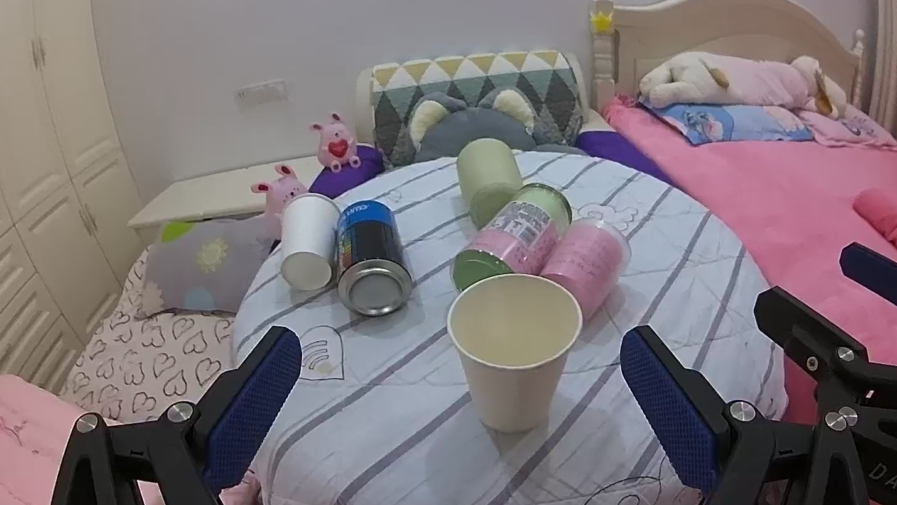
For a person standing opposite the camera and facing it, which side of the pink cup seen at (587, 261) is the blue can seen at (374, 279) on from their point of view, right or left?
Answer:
right
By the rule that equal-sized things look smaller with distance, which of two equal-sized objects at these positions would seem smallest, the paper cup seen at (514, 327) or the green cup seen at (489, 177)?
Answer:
the green cup
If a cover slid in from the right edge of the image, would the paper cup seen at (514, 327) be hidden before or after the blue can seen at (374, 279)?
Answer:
before
